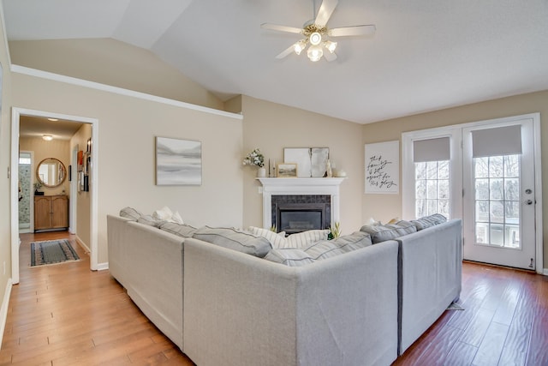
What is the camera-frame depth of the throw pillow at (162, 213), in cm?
334.8
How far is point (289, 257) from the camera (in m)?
1.291
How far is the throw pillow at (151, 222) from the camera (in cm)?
256.4
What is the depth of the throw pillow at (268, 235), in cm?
199.2
